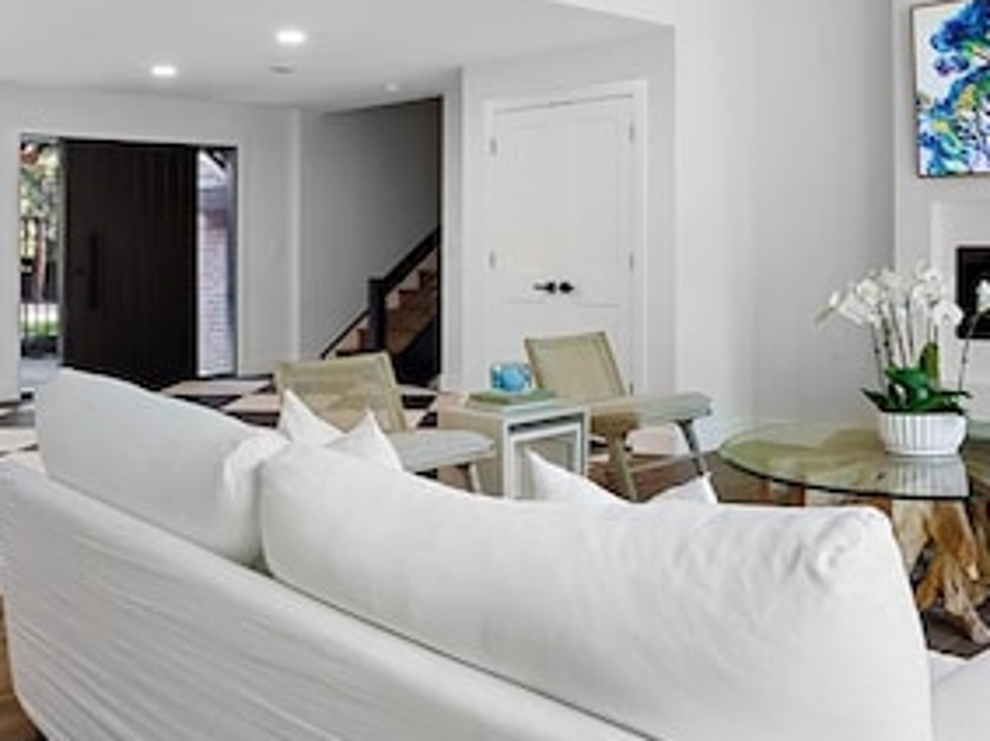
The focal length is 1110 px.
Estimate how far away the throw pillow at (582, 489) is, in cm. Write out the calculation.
Edge pixels: (525, 474), (719, 500)
Actual span ≈ 31.2 cm
Span in pixels = √((719 - 525)² + (500 - 474)²) = 196 px
Distance from the camera = focal length × actual span / span in pixels = 1110 × 31.2 / 196 = 176.7 cm
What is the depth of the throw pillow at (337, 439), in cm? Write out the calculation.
Edge pixels: (277, 425), (400, 457)
Actual span ≈ 26.2 cm
Span in pixels = √((400 - 277)² + (457 - 425)²) = 127 px
Distance from the camera = focal length × actual span / span in pixels = 1110 × 26.2 / 127 = 229.0 cm
